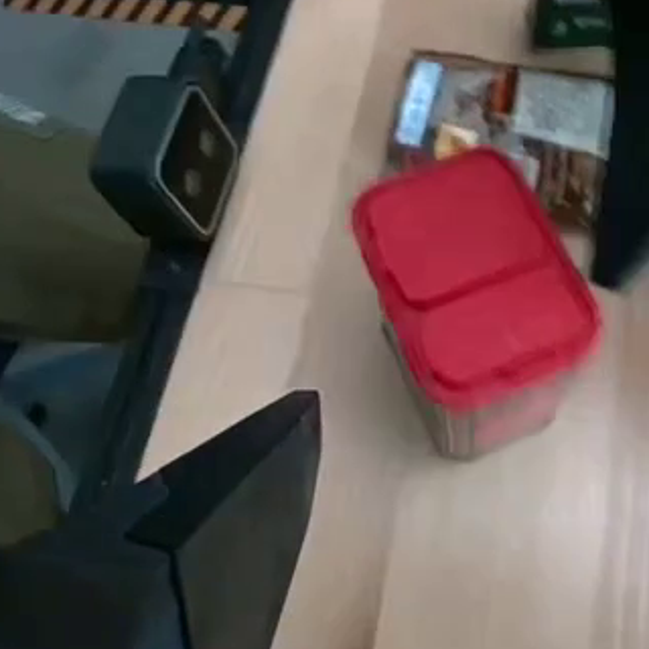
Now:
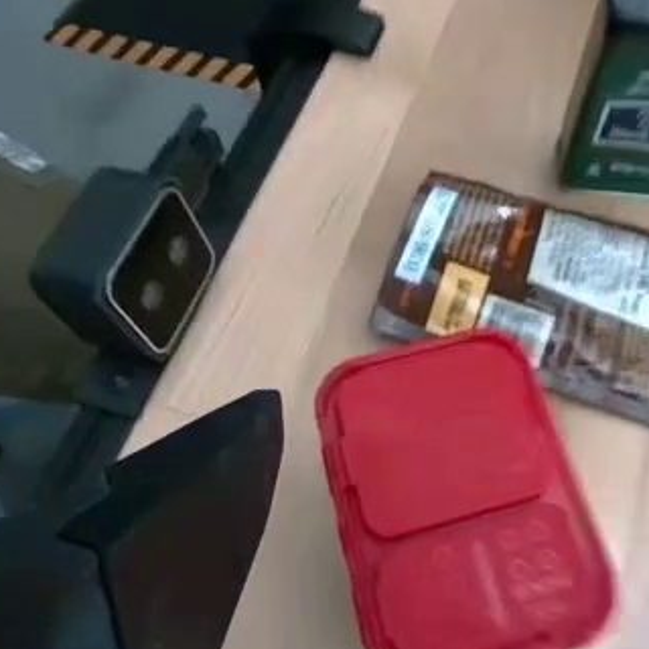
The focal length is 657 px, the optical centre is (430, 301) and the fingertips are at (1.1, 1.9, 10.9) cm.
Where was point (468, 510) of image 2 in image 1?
[482, 277]
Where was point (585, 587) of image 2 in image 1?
[576, 314]
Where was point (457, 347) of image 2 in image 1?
[461, 165]
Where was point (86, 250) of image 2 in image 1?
[132, 145]
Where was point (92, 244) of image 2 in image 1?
[136, 140]
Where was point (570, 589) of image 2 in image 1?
[565, 317]
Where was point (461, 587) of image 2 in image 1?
[481, 328]
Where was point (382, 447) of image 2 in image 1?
[409, 241]
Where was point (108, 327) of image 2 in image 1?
[162, 209]
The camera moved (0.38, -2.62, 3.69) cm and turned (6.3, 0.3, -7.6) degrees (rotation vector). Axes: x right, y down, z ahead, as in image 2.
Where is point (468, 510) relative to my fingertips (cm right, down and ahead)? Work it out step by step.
Same point in image 1: (482, 277)
Lens distortion: small
Corrected for the turn = (482, 277) rotated by (-6.3, -0.3, 7.6) degrees = (477, 356)
Disparity in y = 356 − 510 = -154 px
Pixels from centre = 356 − 301 = 55 px
Depth = (focal length × move down − pixels from centre × move ahead) ÷ disparity = (657 × (-2.62) − 55 × 3.69) ÷ (-154) = (-1721.34 − 202.95) ÷ (-154) = -1924.29 ÷ (-154) = 12.5 cm
Right of the camera = (x − centre x) × depth ÷ focal length = (468 − 430) × 12.5 ÷ 657 = 0.7 cm
Down from the camera = (y − centre y) × depth ÷ focal length = (510 − 301) × 12.5 ÷ 657 = 4.0 cm
From the fingertips = (right, down, depth) − fingertips = (0.7, 4.0, 12.5) − (1.1, 1.9, 10.9) = (-0.4, 2.1, 1.6) cm
Would closing now pinch that exact spot? no
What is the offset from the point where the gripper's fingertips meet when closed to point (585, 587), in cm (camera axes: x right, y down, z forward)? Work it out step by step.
Same point in image 1: (576, 314)
Lens distortion: small
Corrected for the turn = (576, 314) rotated by (-6.3, -0.3, 7.6) degrees = (566, 406)
Disparity in y = 406 − 587 = -181 px
Pixels from centre = 406 − 301 = 105 px
Depth = (focal length × move down − pixels from centre × move ahead) ÷ disparity = (657 × (-2.62) − 105 × 3.69) ÷ (-181) = (-1721.34 − 387.45) ÷ (-181) = -2108.79 ÷ (-181) = 11.7 cm
Right of the camera = (x − centre x) × depth ÷ focal length = (585 − 430) × 11.7 ÷ 657 = 2.8 cm
Down from the camera = (y − centre y) × depth ÷ focal length = (587 − 301) × 11.7 ÷ 657 = 5.1 cm
From the fingertips = (right, down, depth) − fingertips = (2.8, 5.1, 11.7) − (1.1, 1.9, 10.9) = (1.7, 3.2, 0.8) cm
Would closing now pinch that exact spot? no
